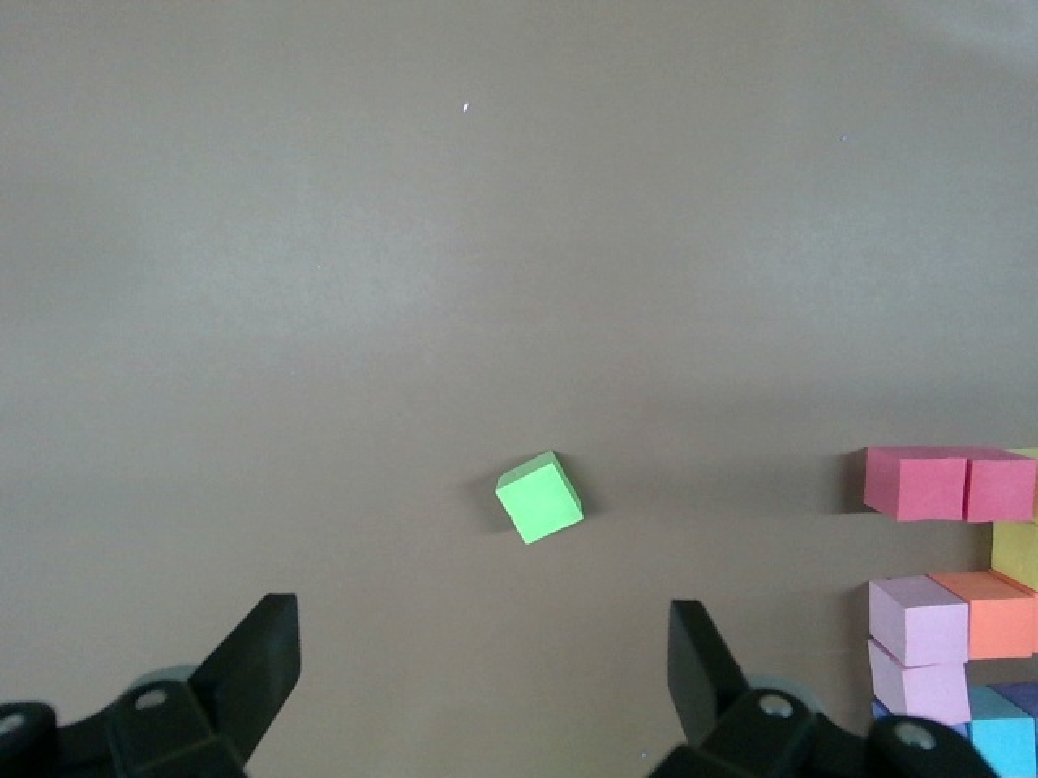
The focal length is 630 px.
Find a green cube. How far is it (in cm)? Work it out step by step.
Pixel: (539, 498)
Endpoints: (522, 466), (555, 531)
Size in pixels = sqrt((555 - 522)^2 + (531 - 466)^2) = 73 px
True size: about 6.7 cm
Distance from the camera = focal length * true size / size in pixels = 630 * 6.7 / 73 = 57.8 cm
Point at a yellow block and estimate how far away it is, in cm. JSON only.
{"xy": [1014, 538], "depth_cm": 62.3}
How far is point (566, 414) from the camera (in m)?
0.627
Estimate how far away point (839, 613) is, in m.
0.653
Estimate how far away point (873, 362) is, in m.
0.621
